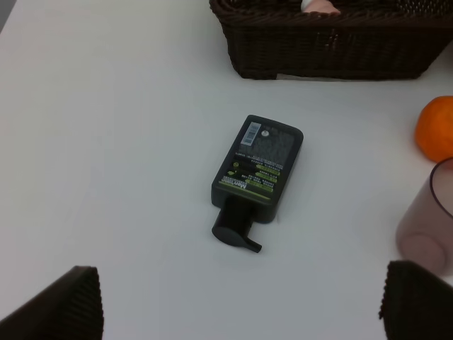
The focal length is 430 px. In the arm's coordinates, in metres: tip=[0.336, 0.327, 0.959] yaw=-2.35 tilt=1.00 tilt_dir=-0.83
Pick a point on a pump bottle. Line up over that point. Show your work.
Pump bottle: pixel (257, 171)
Going straight down, the gripper lands: below the picture
Gap right in the picture ≈ 0.043 m
Gap up in the picture ≈ 0.191 m
Picture right, in the arm's axes = (cos(yaw), sin(yaw)) = (cos(-2.35), sin(-2.35)) = (-0.703, -0.711)
Picture up, in the arm's axes = (-sin(yaw), cos(yaw)) = (0.711, -0.703)
Move = gap right * picture right + gap up * picture up = 0.043 * (-0.703, -0.711) + 0.191 * (0.711, -0.703) = (0.106, -0.165) m
Goal = tip + move = (0.336, 0.327) + (0.106, -0.165) = (0.442, 0.162) m
Length of the move = sqrt(0.106^2 + (-0.165)^2) = 0.196 m
Lined up before moving (within 0.02 m)? 0.196 >= 0.02, so no
